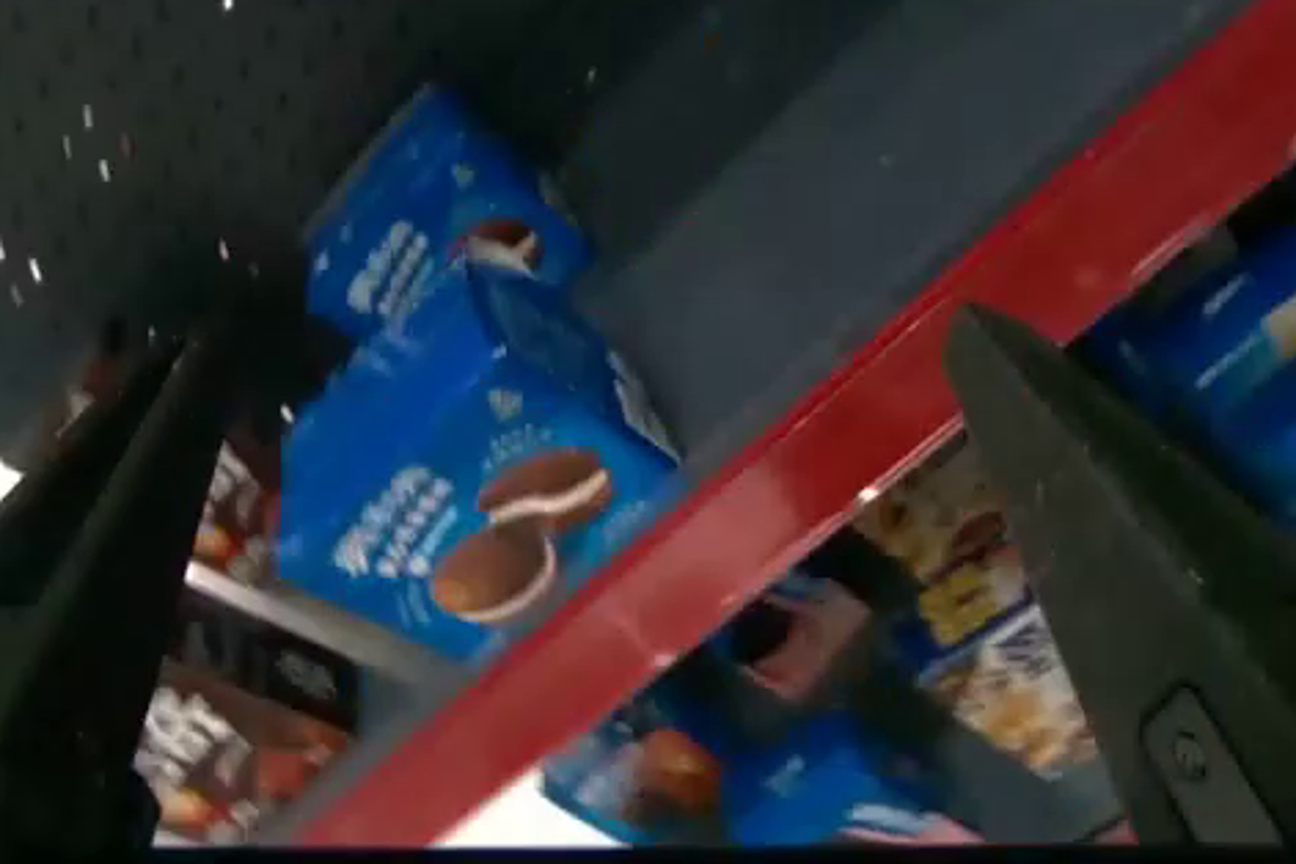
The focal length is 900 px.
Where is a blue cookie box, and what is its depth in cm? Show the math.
Position in the image: (441, 177)
Endpoints: (358, 339), (518, 158)
Size in pixels = sqrt((518 - 358)^2 + (339 - 158)^2) = 242 px
Actual size ≈ 11.5 cm
Distance = focal length * actual size / size in pixels = 900 * 11.5 / 242 = 42.8 cm
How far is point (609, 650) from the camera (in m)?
0.32
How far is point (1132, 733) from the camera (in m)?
0.09
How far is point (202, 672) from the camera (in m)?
0.33
